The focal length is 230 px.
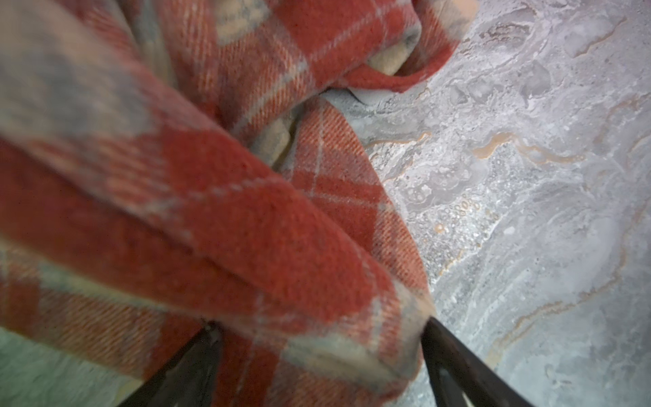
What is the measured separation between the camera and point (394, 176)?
13.4cm

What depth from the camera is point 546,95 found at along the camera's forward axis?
0.16 metres

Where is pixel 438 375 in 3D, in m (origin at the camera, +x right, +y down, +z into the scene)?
(0.042, 0.060, 0.083)

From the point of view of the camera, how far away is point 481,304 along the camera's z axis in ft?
0.40

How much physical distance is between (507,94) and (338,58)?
127 mm

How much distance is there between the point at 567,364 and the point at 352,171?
0.15 metres

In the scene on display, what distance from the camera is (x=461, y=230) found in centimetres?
13.0

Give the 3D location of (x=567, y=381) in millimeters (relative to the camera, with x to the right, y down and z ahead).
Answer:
(126, 88, 118)

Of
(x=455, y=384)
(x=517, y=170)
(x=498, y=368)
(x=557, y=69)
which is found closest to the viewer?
(x=455, y=384)

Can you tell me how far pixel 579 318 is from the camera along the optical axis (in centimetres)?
12.5

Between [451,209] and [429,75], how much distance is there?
70mm

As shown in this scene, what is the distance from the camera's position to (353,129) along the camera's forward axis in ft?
0.45

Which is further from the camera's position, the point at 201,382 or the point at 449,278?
the point at 449,278

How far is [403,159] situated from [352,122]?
1.46 inches

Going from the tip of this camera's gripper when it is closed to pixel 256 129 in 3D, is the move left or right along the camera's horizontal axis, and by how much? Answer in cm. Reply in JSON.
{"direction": "left", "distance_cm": 3.1}

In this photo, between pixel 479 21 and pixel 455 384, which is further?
pixel 479 21

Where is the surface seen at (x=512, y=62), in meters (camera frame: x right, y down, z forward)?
(0.133, -0.090, 0.159)

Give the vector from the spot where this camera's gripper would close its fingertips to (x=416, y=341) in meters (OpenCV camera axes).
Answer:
(0.036, 0.001, -0.006)

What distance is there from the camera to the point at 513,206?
0.447ft

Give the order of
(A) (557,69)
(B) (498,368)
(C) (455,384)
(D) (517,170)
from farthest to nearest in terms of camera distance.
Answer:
(A) (557,69)
(D) (517,170)
(B) (498,368)
(C) (455,384)

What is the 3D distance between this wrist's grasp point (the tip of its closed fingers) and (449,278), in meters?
0.07

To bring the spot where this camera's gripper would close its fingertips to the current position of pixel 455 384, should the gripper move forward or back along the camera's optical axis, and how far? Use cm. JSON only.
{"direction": "back", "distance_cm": 2.0}

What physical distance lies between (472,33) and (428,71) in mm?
81

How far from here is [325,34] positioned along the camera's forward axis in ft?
0.33

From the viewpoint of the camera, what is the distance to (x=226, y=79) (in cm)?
9.6

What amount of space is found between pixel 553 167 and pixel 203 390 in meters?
0.21
